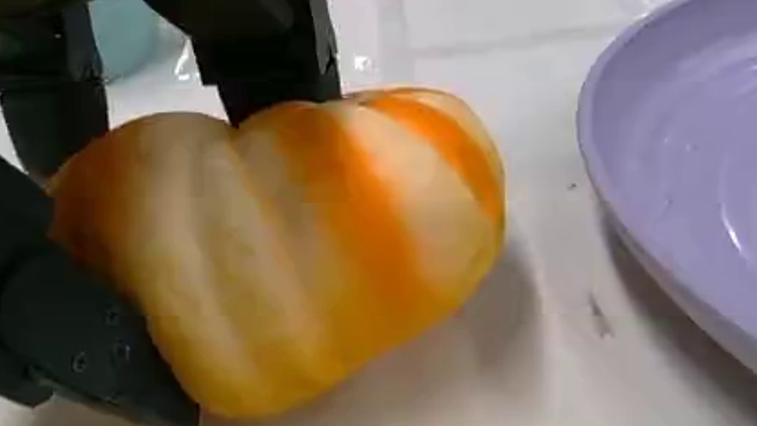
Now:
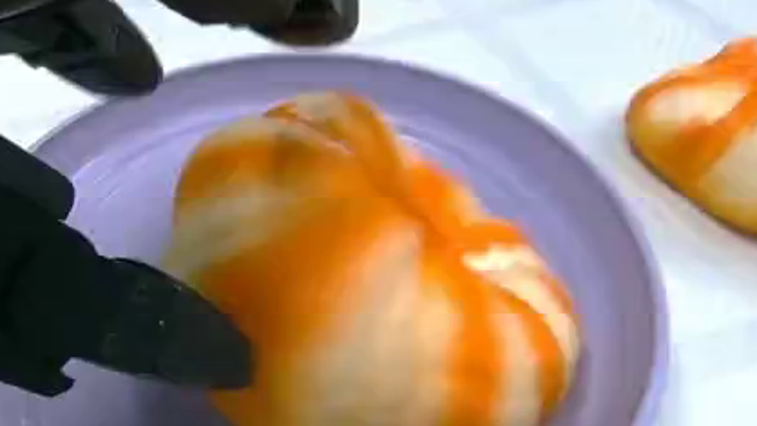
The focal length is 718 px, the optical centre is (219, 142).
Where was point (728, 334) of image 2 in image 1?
out of view
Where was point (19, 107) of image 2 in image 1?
[542, 34]
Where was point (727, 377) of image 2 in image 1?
out of view
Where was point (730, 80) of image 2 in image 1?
out of view
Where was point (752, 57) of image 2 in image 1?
out of view
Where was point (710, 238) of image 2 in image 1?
out of view
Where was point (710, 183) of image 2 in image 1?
out of view
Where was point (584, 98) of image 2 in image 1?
out of view
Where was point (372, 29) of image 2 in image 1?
out of view
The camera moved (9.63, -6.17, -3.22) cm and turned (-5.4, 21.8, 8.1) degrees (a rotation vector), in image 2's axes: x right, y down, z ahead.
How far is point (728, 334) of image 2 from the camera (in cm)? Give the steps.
Match in image 1: out of view, so can't triangulate
Estimated depth ≈ 19.1 cm
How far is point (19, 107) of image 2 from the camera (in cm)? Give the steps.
Match in image 1: (542, 34)
Lens distortion: small
With the camera's turn undone = (542, 34) rotated by (5.4, -21.8, -8.1) degrees = (232, -48)
Disparity in x = 232 - 19 = 213 px
Pixels from centre = 232 - 219 = 13 px
Depth = (focal length * move right - pixels from centre * move ahead) / disparity = (718 * 9.63 - 13 * (-3.22)) / 213 = (6914.34 - (-41.86)) / 213 = 6956.2 / 213 = 32.7 cm
